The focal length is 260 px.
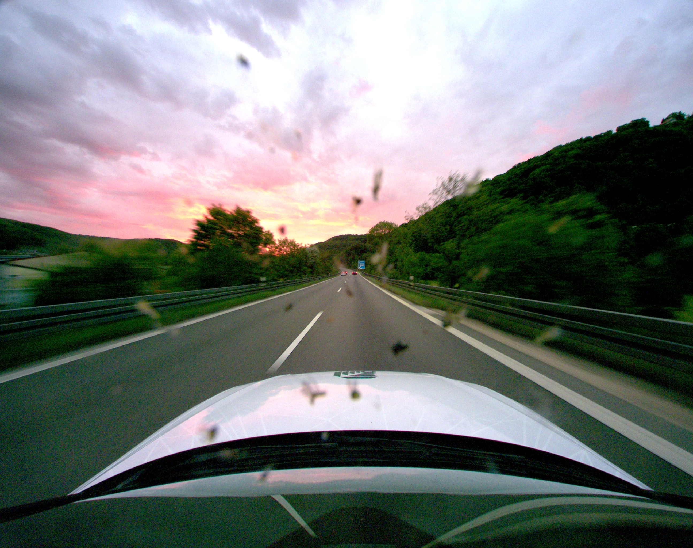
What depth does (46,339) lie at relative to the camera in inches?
210

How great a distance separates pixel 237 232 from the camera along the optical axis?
106 feet

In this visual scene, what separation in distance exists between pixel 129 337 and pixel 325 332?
4.96 metres

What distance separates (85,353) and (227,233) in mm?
23963

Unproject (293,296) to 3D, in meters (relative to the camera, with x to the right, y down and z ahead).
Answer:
(-3.99, 1.65, 17.78)

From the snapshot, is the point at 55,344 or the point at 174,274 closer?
the point at 55,344

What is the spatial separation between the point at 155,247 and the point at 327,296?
9603mm

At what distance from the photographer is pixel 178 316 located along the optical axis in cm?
887

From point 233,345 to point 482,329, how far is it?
6224mm

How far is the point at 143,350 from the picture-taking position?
17.5ft

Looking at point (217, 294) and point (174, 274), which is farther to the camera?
point (174, 274)

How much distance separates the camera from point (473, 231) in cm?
3523

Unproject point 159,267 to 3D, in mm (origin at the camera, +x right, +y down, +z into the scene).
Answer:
(-8601, -226, 11625)

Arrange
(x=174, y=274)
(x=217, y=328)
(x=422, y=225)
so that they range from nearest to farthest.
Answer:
(x=217, y=328), (x=174, y=274), (x=422, y=225)

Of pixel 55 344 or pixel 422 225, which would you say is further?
pixel 422 225

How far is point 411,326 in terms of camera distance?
7.49 metres

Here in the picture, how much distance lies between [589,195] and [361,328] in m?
26.3

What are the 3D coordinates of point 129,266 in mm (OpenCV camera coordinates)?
(-9268, -227, 10831)

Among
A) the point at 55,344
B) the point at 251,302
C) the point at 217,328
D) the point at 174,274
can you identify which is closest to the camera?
the point at 55,344

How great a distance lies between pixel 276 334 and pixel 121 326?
4.00 metres

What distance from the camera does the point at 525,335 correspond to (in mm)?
6269

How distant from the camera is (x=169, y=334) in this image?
262 inches

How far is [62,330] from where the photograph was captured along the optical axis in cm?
538
